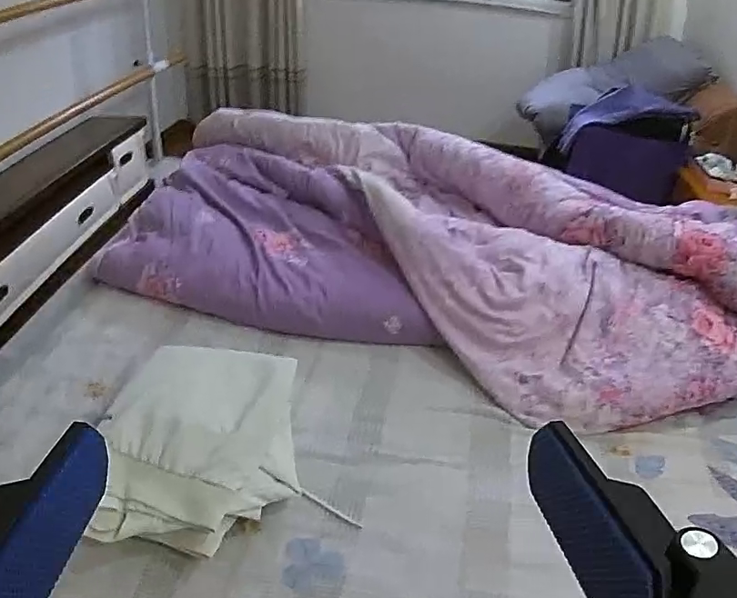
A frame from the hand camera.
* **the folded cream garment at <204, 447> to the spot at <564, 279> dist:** 0.73m
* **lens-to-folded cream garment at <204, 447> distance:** 0.72m
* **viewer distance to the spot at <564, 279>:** 1.05m
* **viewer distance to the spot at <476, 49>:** 2.95m
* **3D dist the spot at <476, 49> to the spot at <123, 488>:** 2.99m
